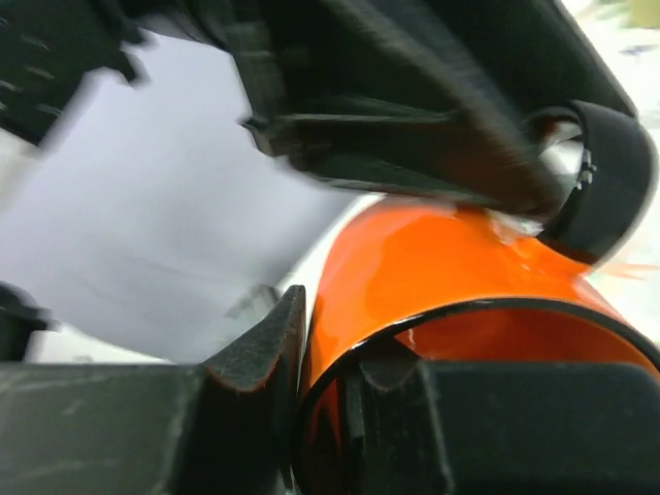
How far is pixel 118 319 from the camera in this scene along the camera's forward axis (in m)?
0.680

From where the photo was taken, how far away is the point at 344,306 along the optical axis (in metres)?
0.100

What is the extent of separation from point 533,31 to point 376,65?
4.1 centimetres

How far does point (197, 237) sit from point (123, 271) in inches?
4.96

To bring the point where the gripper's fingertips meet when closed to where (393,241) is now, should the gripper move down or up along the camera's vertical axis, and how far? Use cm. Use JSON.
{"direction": "up", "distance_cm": 2.0}

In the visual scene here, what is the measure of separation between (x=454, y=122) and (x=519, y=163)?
0.019 m

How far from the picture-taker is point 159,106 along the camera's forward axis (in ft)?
1.750

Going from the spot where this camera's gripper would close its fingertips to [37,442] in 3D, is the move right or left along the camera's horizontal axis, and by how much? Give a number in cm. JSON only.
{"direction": "left", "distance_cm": 1.9}

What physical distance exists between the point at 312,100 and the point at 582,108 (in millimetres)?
71

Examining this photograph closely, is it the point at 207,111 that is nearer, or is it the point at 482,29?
the point at 482,29

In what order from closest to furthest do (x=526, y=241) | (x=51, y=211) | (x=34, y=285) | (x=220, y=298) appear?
(x=526, y=241) → (x=51, y=211) → (x=34, y=285) → (x=220, y=298)

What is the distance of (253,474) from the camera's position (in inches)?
2.41

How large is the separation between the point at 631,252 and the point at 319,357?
397 mm

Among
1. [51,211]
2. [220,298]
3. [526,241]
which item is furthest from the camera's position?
[220,298]

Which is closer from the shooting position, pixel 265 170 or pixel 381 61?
pixel 381 61

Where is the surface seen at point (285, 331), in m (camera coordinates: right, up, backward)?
(-0.010, -0.021, -0.099)

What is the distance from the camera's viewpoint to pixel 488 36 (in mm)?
109

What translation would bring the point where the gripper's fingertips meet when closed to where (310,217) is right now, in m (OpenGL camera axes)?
(-0.027, 0.070, -0.571)

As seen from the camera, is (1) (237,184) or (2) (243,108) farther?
(1) (237,184)

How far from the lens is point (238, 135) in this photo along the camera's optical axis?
1.948 feet

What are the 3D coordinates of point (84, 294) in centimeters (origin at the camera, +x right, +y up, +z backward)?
(-38.3, -7.6, -63.2)

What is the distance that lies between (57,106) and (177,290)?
559 millimetres

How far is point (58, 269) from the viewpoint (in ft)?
1.952

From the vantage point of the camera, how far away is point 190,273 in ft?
2.261

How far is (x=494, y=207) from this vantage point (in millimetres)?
111

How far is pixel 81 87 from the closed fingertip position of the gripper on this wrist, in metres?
0.135

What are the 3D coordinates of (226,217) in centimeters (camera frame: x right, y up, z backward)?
(-16.4, 4.7, -65.7)
